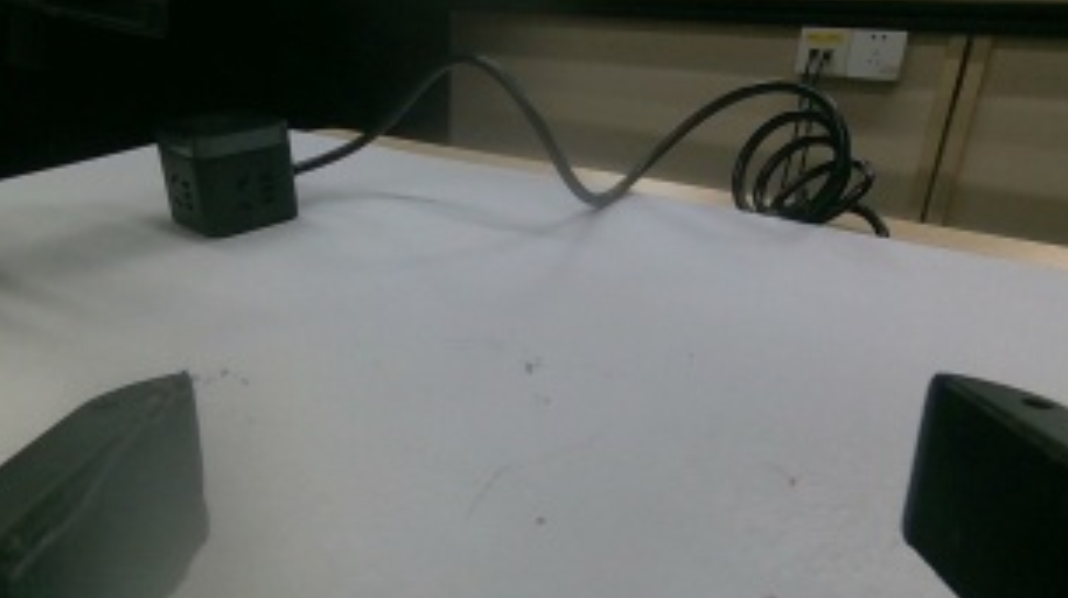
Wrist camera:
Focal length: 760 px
grip width for the cube at (225, 176)	7.0 cm.
